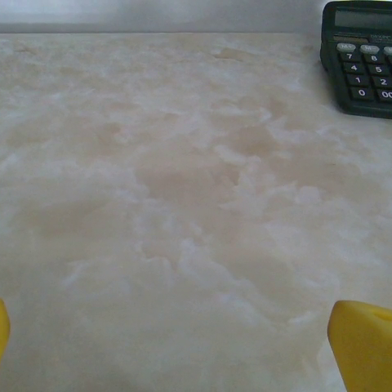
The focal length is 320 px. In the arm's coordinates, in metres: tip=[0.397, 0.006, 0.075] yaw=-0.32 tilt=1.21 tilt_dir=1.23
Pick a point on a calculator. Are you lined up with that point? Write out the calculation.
Calculator: at (383, 57)
Going straight down, the gripper lands at: (160, 376)
Offset right in the image ≈ 0.201 m
Offset up in the image ≈ 0.261 m
Image right, in the arm's axes = (cos(yaw), sin(yaw)) = (cos(-0.32), sin(-0.32)) = (0.949, -0.315)
Image up, in the arm's axes = (-sin(yaw), cos(yaw)) = (0.315, 0.949)
Move = offset right × image right + offset up × image up = 0.201 × (0.949, -0.315) + 0.261 × (0.315, 0.949) = (0.273, 0.184) m
New position = tip + move = (0.397, 0.006) + (0.273, 0.184) = (0.670, 0.190) m
Length of the move = √(0.273² + 0.184²) = 0.329 m
Lined up (within 0.02 m)? 0.329 ≥ 0.02, so no
